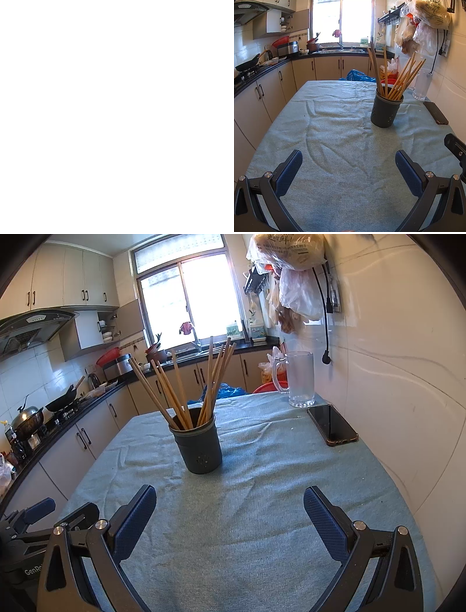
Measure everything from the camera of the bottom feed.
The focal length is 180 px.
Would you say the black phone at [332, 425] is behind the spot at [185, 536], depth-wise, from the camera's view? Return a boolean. True
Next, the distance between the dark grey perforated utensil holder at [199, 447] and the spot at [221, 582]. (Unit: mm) 209
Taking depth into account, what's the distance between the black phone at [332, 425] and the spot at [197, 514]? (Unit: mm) 337
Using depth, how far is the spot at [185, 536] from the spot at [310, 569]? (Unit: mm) 172
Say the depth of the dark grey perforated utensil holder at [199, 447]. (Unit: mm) 295
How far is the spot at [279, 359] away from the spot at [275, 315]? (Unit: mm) 632
